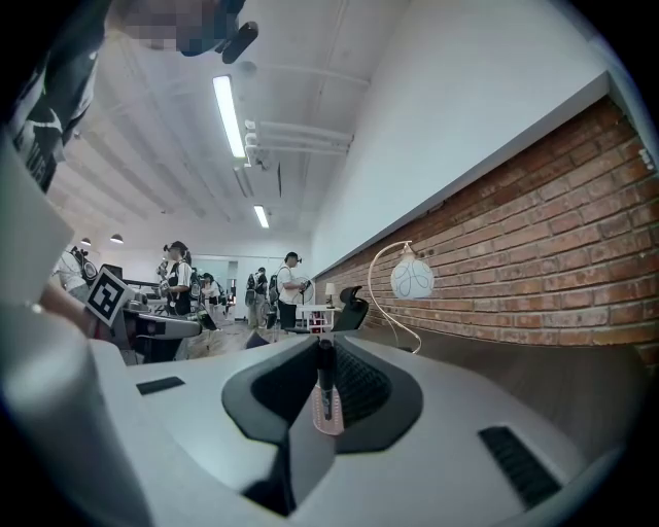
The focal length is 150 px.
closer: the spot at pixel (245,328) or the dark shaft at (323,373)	the dark shaft at (323,373)
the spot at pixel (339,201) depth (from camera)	2.2m
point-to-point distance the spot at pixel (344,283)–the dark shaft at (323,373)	2.2m
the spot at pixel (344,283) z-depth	2.3m
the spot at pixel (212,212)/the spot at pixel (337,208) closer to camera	the spot at pixel (337,208)
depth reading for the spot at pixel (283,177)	3.0m
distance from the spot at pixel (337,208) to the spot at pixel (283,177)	1.6m
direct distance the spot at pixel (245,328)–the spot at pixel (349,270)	3.5m
